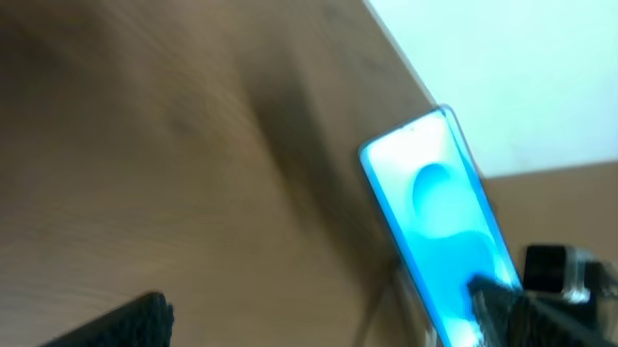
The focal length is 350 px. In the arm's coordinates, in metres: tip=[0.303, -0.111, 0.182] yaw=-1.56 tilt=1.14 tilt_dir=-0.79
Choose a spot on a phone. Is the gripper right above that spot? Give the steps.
Phone: pixel (416, 159)
Going straight down, the gripper lands at: (58, 287)
Gap right in the image ≈ 0.100 m
Gap up in the image ≈ 0.075 m
Image right, in the arm's axes = (cos(yaw), sin(yaw)) = (cos(-1.56), sin(-1.56)) = (0.011, -1.000)
Image up, in the arm's axes = (-sin(yaw), cos(yaw)) = (1.000, 0.011)
Move = gap right × image right + gap up × image up = 0.100 × (0.011, -1.000) + 0.075 × (1.000, 0.011) = (0.076, -0.099) m
Target = tip + move = (0.303, -0.111) + (0.076, -0.099) = (0.379, -0.210) m
Distance to move = √(0.076² + (-0.099)²) = 0.125 m
Lined up (within 0.02 m)? 0.125 ≥ 0.02, so no
